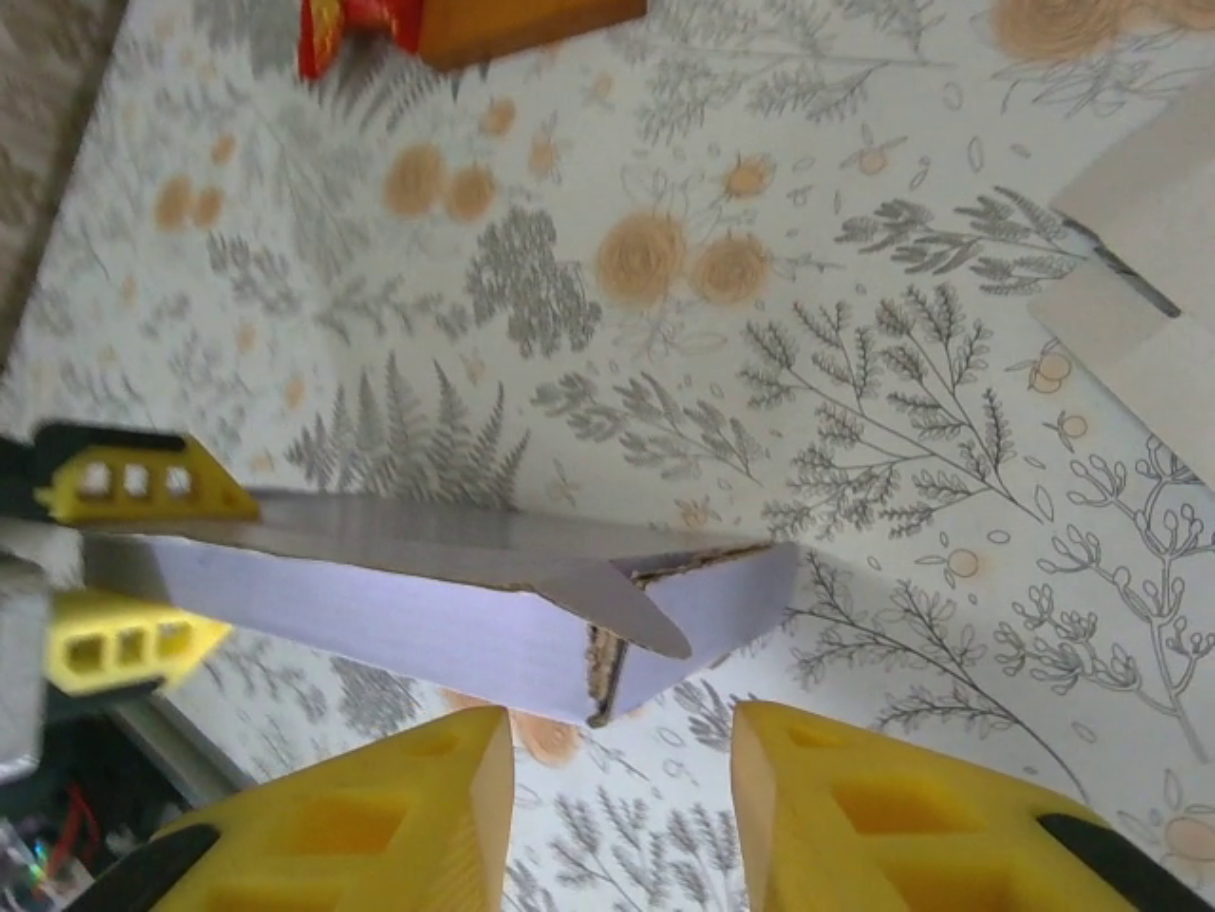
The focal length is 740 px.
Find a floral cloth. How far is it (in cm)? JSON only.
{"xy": [697, 266], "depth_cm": 30.2}
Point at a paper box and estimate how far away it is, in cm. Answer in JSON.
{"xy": [562, 618], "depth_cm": 14.7}
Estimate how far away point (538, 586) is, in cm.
14.8
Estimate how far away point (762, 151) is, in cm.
29.5
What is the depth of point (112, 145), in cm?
53.5
